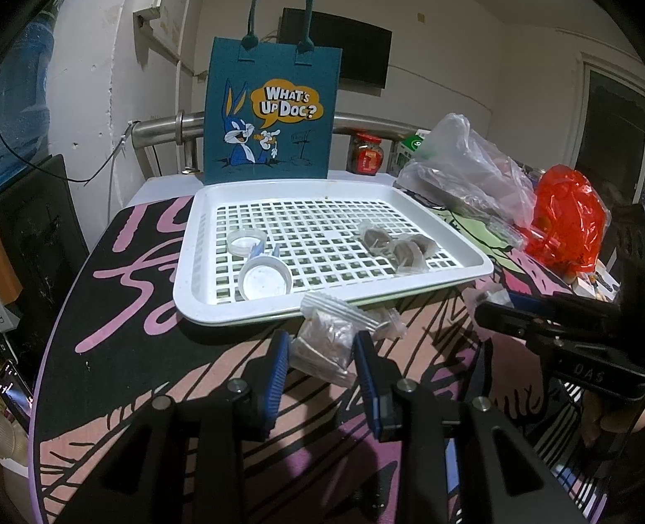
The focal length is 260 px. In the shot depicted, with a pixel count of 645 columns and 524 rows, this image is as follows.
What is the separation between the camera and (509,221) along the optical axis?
1.351 ft

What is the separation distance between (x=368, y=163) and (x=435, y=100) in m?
1.754

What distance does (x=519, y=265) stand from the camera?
33.1 cm

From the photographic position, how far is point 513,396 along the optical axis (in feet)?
0.479

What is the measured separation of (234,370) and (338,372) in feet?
0.269

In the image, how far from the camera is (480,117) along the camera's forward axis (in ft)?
6.172

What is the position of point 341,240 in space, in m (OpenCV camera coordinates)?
(0.022, -0.024, 0.292)

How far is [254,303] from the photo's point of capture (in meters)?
0.160

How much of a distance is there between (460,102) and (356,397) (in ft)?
8.266

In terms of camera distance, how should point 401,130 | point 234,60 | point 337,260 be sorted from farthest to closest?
point 401,130
point 234,60
point 337,260

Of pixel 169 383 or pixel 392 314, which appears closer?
pixel 169 383

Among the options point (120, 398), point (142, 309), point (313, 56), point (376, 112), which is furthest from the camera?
point (376, 112)

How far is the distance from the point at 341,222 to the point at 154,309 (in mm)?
243

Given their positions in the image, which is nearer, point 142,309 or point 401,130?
point 142,309

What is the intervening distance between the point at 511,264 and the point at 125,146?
29.03 inches

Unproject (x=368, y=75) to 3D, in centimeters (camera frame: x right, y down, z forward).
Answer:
(31.0, -125.2, 136.7)

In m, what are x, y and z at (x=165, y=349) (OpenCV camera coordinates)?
(-0.116, 0.064, 0.156)

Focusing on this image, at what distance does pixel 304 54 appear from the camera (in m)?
0.379

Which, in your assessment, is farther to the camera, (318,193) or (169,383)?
(318,193)

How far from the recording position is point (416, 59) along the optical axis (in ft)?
4.643

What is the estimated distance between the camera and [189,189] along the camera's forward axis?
0.419 meters

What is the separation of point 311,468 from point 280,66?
570 millimetres

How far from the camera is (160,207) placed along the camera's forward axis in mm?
331
